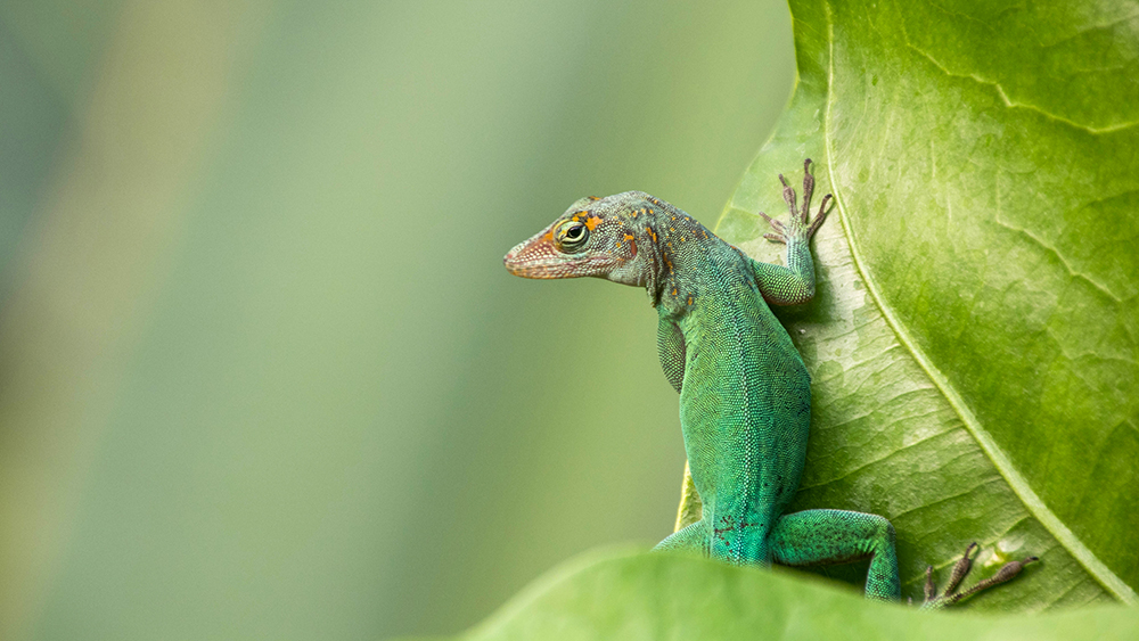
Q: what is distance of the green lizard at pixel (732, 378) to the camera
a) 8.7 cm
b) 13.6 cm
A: b)
